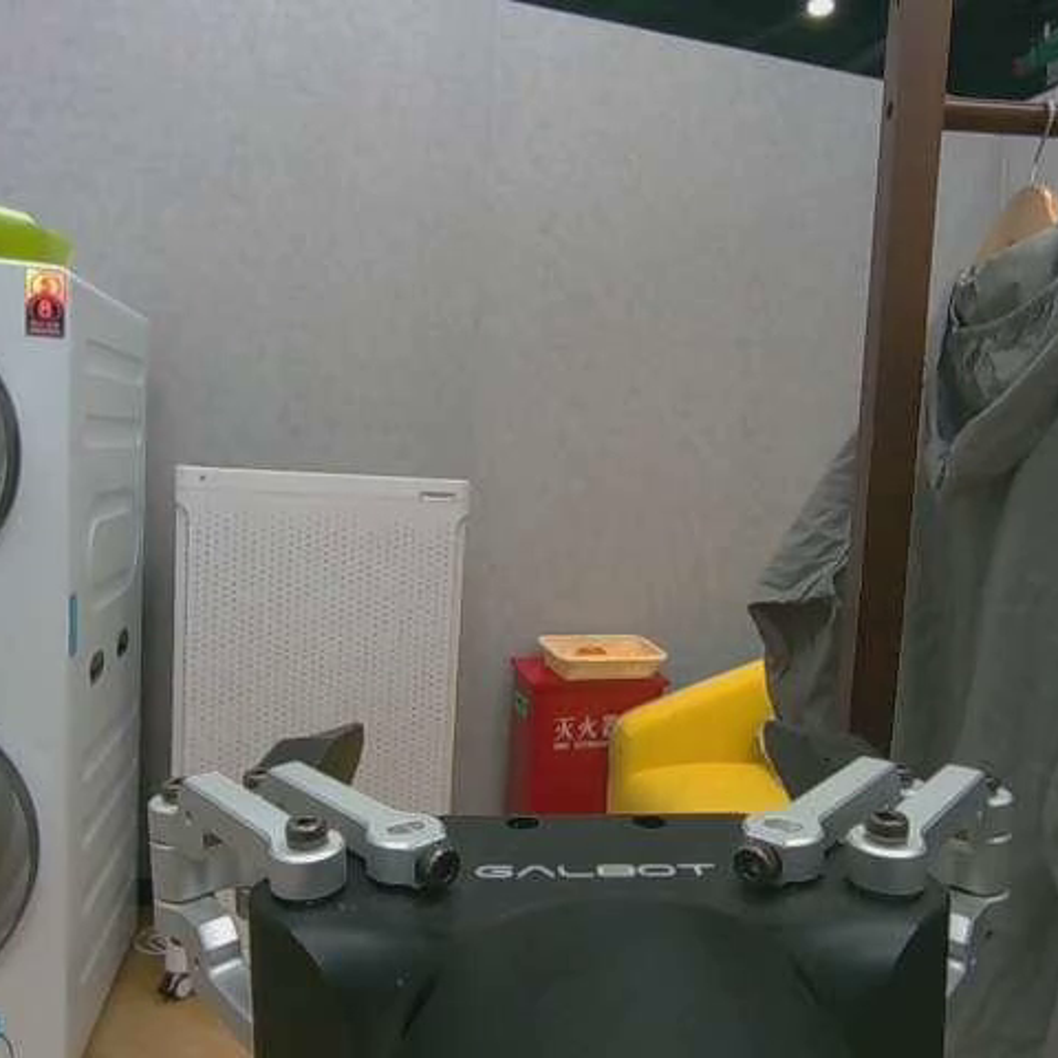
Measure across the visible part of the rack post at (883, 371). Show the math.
Physical size ~ 4.3 cm
Edges: (863, 370), (920, 374)
Size in pixels = sqrt((920 - 863)**2 + (374 - 370)**2) = 57 px
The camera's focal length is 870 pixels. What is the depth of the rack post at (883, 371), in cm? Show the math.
Depth = focal length * physical size / size in pixels = 870 * 4.3 / 57 = 65.6 cm
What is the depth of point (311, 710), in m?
1.710
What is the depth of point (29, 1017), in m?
1.365
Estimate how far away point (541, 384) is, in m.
2.178
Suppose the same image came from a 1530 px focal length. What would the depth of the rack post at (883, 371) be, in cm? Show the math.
Depth = focal length * physical size / size in pixels = 1530 * 4.3 / 57 = 115.4 cm
